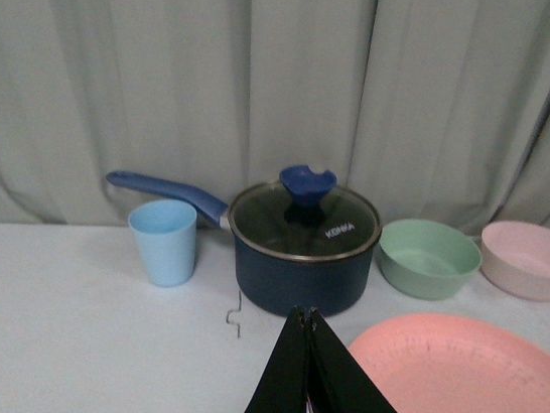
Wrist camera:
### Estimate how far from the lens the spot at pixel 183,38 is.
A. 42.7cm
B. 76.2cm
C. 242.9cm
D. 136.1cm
A. 42.7cm

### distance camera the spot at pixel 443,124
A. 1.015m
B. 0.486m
B. 0.486m

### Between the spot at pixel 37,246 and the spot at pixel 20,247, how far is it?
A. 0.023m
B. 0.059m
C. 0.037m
A. 0.023m

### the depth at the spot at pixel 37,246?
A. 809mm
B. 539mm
B. 539mm

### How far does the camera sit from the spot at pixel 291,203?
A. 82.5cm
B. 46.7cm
B. 46.7cm

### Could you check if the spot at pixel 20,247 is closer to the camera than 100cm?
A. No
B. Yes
B. Yes

